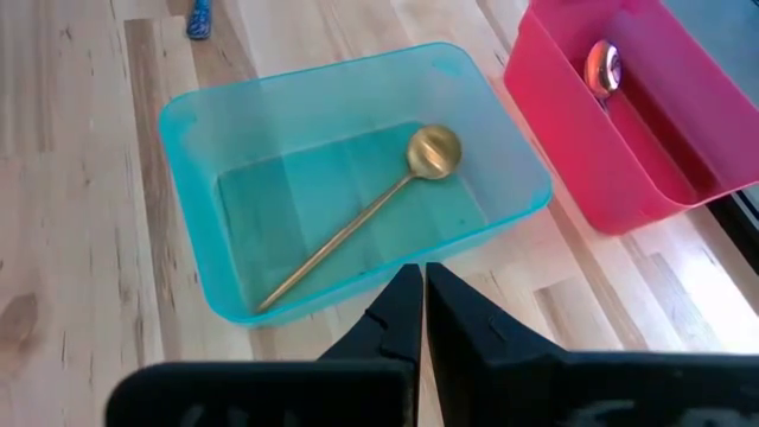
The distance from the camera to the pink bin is 33 centimeters.
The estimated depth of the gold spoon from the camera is 26 centimeters.
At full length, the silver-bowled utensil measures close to 5 centimeters.
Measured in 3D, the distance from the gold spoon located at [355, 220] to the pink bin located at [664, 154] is 28 centimeters.
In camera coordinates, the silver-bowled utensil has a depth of 34 centimeters.
